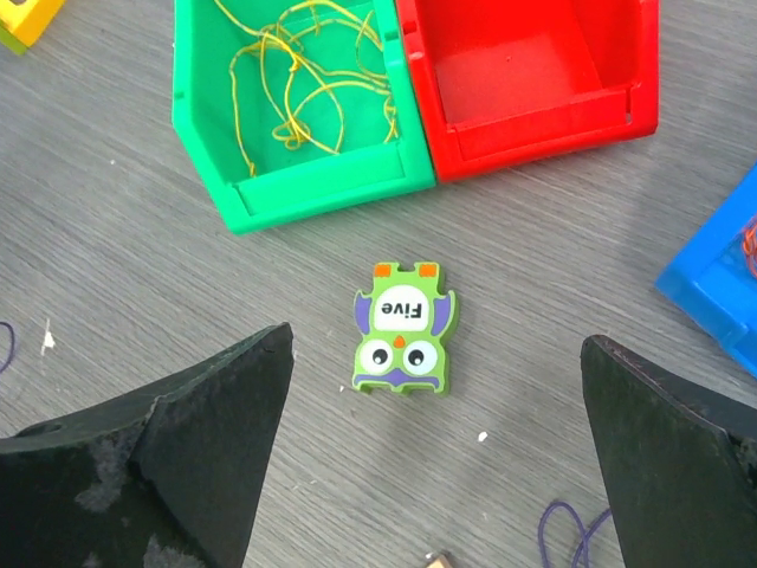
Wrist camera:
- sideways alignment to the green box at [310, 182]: Left: 7.0 cm
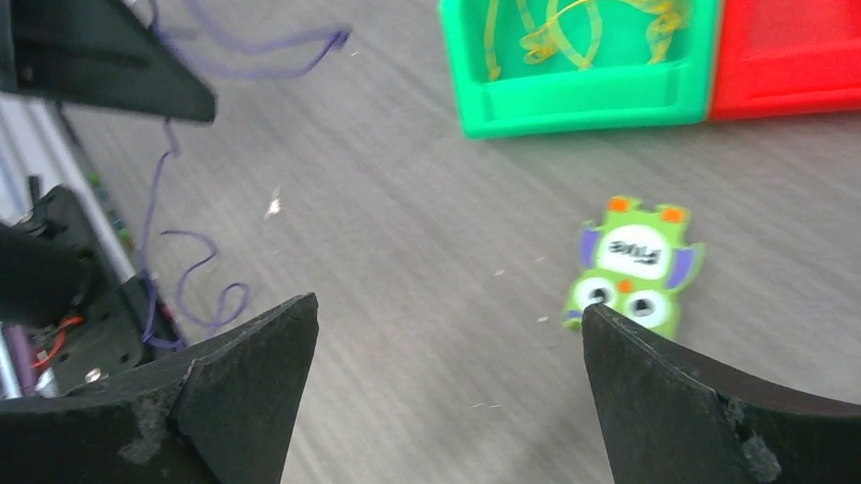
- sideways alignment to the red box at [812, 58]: Right: 15.4 cm
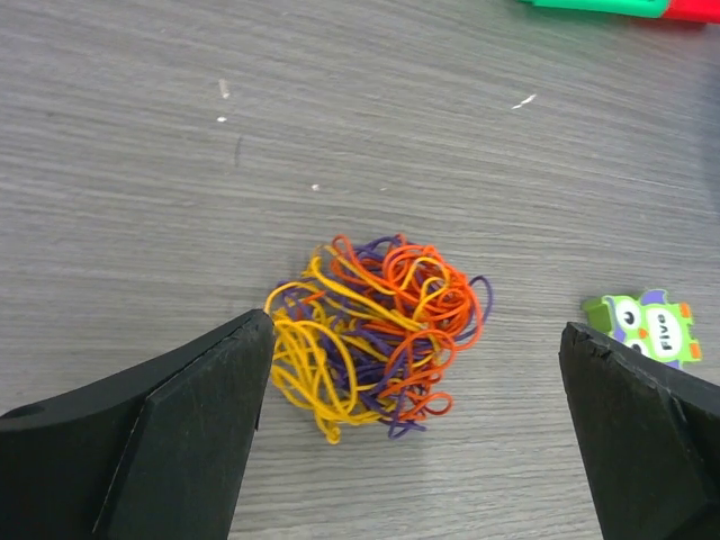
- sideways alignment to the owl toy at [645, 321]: Right: 13.2 cm
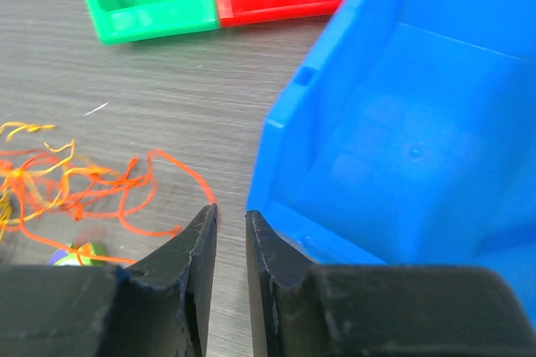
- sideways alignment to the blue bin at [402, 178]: Right: 12.8 cm
